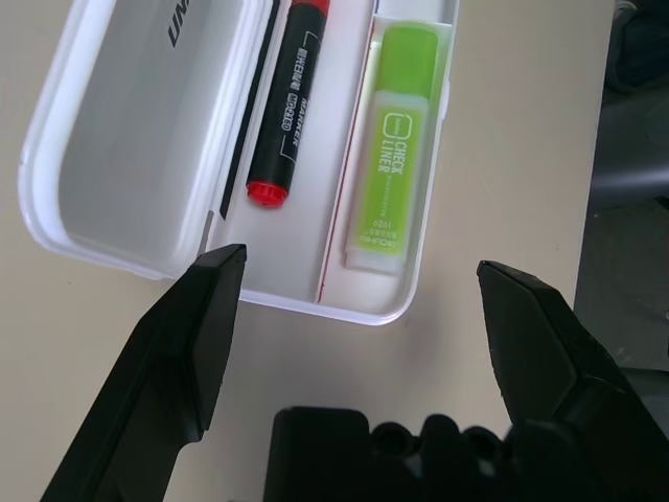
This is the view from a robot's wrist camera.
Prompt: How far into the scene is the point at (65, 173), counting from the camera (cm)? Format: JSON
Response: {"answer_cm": 8.5}

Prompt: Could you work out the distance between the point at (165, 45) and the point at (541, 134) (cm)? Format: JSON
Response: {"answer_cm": 15.6}

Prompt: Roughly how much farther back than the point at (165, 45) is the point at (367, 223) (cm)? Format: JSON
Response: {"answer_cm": 4.1}

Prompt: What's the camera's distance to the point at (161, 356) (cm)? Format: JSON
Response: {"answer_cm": 7.5}

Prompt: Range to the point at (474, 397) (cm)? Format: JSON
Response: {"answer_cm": 15.8}

